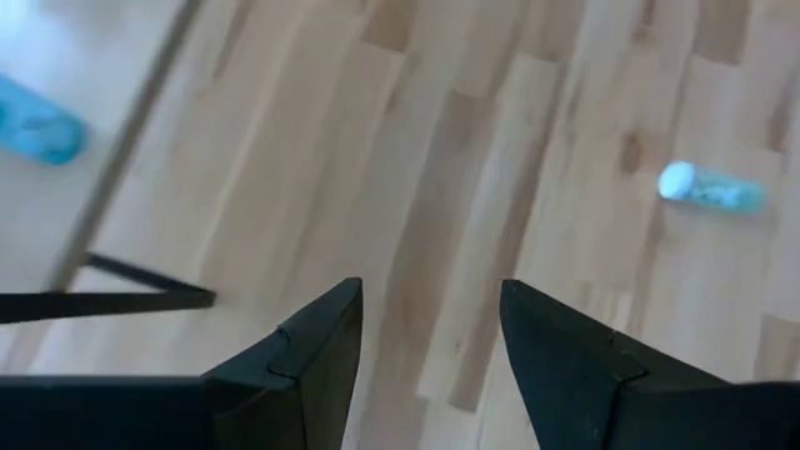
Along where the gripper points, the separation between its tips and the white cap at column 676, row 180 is 8 in.
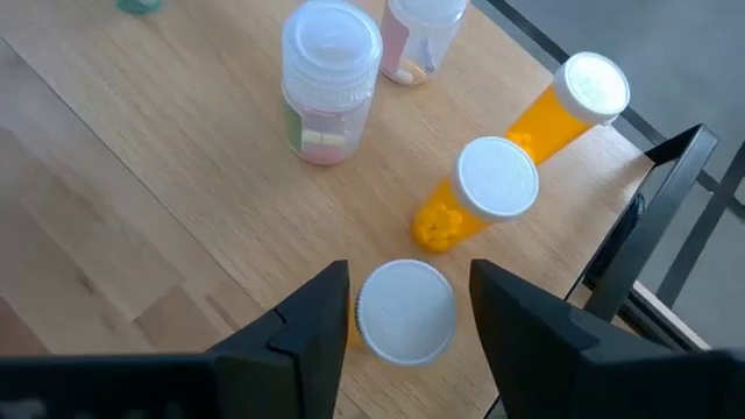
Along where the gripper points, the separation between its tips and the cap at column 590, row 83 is 2 in.
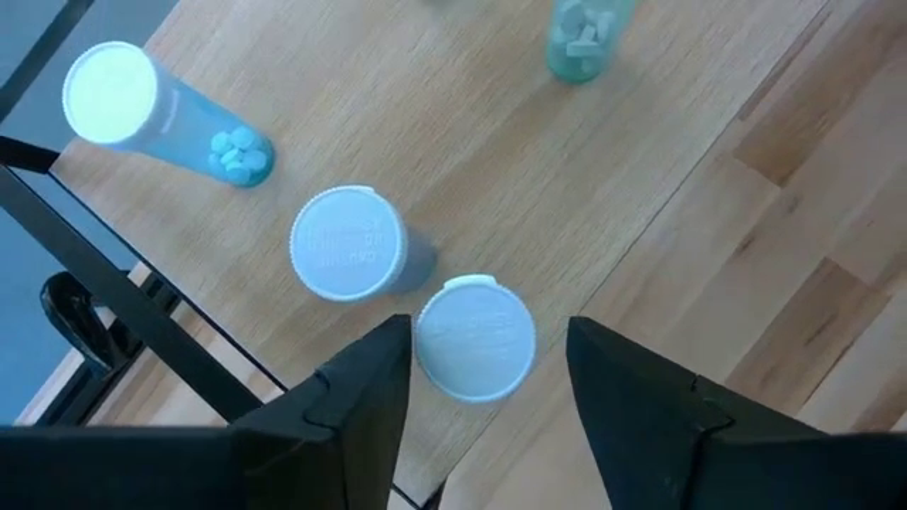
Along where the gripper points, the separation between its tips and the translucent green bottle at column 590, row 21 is 3 in.
